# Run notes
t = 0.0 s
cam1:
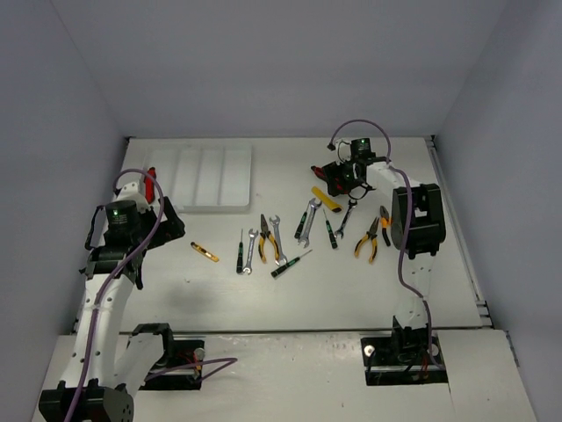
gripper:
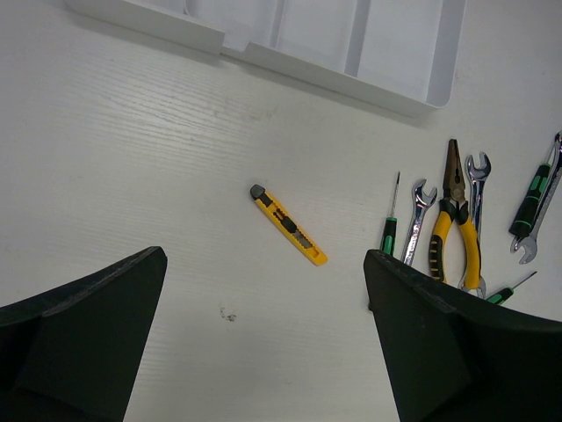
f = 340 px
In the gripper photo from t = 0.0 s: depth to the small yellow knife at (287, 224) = 320 millimetres.
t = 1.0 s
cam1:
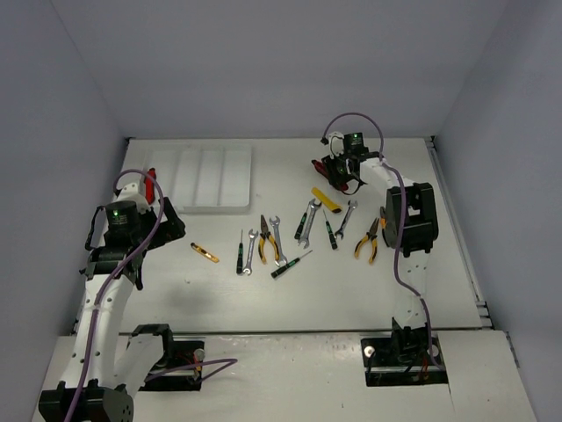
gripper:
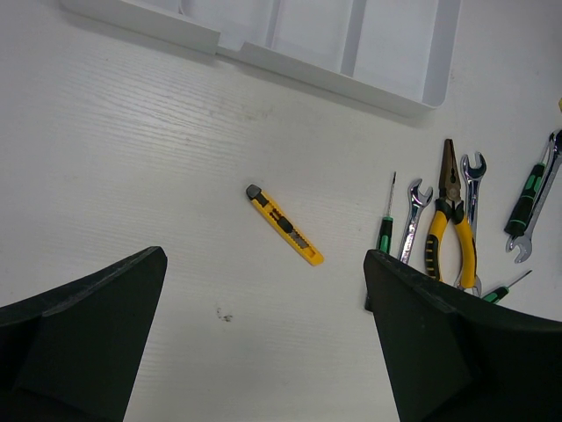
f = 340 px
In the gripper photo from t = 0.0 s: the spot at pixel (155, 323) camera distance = 295 millimetres.
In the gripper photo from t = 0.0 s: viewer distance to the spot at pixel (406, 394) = 105 millimetres.
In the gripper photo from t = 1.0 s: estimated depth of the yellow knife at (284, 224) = 320 millimetres.
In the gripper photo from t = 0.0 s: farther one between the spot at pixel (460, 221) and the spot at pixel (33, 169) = The spot at pixel (460, 221).
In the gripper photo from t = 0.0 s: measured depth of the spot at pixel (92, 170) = 283 millimetres.
